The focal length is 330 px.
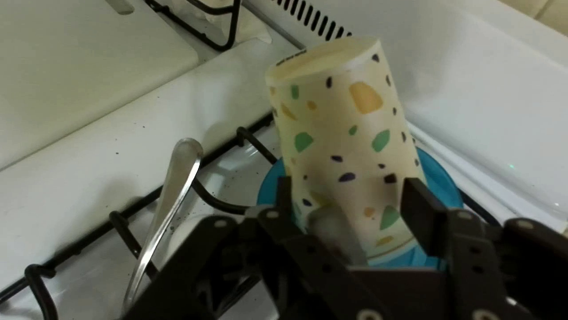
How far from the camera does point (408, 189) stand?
0.156 metres

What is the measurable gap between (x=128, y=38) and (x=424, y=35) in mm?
295

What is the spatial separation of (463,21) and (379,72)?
146 millimetres

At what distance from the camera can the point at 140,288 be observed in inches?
8.90

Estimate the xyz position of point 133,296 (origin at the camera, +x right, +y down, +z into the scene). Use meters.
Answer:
(-0.100, 0.088, 0.213)

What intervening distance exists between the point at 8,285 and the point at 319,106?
252mm

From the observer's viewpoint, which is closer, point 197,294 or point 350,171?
point 197,294

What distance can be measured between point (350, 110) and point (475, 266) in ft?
0.261

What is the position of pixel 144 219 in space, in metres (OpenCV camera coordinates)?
(-0.115, 0.047, 0.265)

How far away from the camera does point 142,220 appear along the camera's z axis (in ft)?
0.866

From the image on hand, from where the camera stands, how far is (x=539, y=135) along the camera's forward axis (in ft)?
0.801

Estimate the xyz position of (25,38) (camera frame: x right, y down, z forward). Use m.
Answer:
(-0.277, -0.130, 0.346)

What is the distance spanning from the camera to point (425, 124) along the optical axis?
30.1cm

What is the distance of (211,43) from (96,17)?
0.423ft

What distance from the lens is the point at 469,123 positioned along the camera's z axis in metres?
0.275

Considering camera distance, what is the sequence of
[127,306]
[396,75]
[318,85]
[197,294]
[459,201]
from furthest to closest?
[396,75], [127,306], [459,201], [318,85], [197,294]

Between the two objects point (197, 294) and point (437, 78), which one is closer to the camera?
point (197, 294)

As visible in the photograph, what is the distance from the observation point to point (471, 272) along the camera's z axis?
8.5 cm

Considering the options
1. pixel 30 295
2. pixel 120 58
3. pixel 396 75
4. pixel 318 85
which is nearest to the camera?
pixel 318 85

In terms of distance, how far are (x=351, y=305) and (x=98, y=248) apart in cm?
24.9

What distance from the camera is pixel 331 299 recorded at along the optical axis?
0.074 metres

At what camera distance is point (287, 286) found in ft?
0.335
